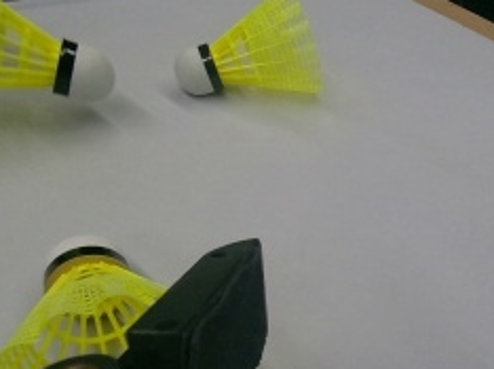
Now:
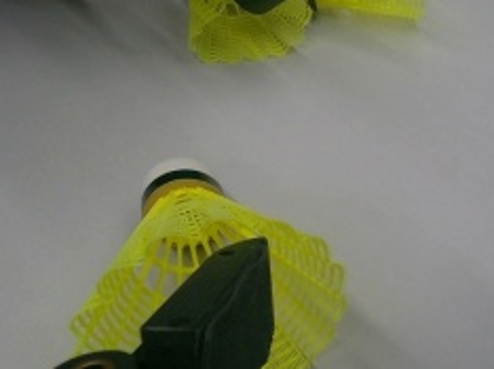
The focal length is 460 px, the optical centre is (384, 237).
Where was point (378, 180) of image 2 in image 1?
[279, 245]
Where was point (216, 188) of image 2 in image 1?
[121, 262]
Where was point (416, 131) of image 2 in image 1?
[315, 198]
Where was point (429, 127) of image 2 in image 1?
[327, 194]
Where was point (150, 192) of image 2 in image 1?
[53, 270]
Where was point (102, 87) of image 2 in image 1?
[4, 169]
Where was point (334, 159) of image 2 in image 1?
[237, 227]
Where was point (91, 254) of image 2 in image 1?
out of view
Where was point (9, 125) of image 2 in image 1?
out of view
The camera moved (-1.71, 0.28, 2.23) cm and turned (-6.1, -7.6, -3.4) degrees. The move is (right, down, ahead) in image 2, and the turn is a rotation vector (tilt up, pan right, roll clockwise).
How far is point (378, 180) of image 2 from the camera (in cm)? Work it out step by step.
In image 1: (279, 245)
Lens distortion: small
Corrected for the turn = (279, 245) rotated by (6.1, 7.6, 3.4) degrees = (343, 192)
Shift in x = 343 - 378 = -35 px
Pixels from centre = 343 - 384 = -41 px
Depth = (focal length * move right - pixels from centre * move ahead) / shift = (460 * (-1.71) - (-41) * 2.23) / (-35) = (-786.6 - (-91.43)) / (-35) = -695.17 / (-35) = 19.9 cm
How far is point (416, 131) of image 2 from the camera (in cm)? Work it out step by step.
In image 1: (315, 198)
Lens distortion: small
Corrected for the turn = (315, 198) rotated by (6.1, 7.6, 3.4) degrees = (380, 146)
Shift in x = 380 - 416 = -36 px
Pixels from centre = 380 - 384 = -4 px
Depth = (focal length * move right - pixels from centre * move ahead) / shift = (460 * (-1.71) - (-4) * 2.23) / (-36) = (-786.6 - (-8.92)) / (-36) = -777.68 / (-36) = 21.6 cm
